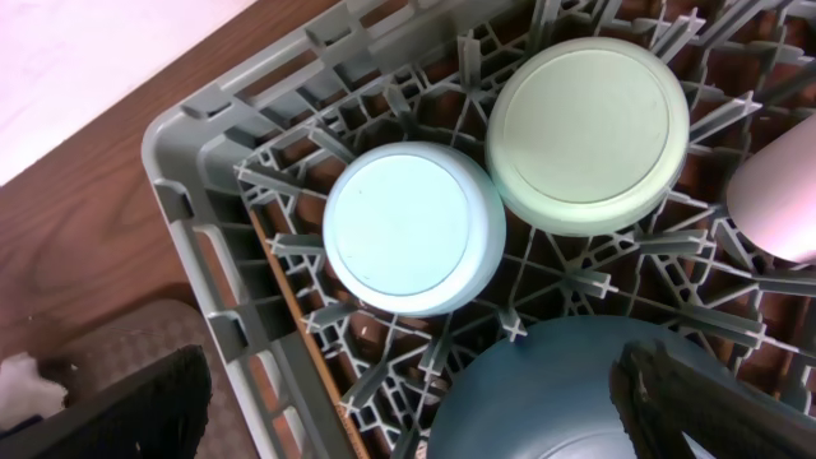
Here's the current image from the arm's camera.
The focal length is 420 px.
For the pale blue bowl at (411, 228), the width is 107 millimetres.
The mint bowl at (587, 134) lies at roughly 216 millimetres from the camera.
